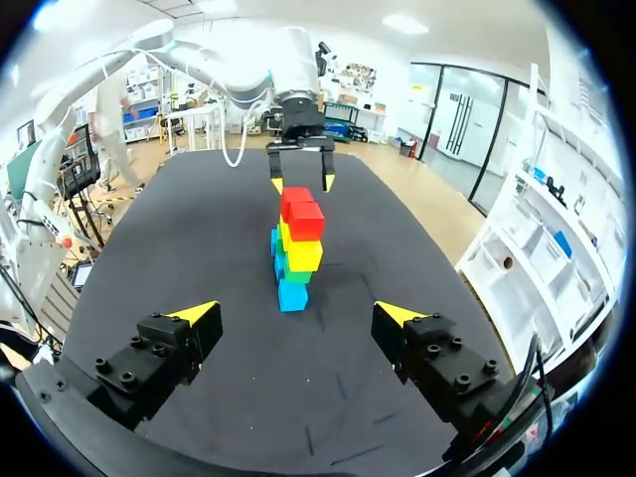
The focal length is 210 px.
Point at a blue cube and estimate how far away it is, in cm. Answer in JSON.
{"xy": [292, 293], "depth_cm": 23.5}
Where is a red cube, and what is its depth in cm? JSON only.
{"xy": [305, 223], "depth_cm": 20.2}
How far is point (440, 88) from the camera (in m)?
2.87
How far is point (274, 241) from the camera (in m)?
0.30
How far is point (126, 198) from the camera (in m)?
1.62
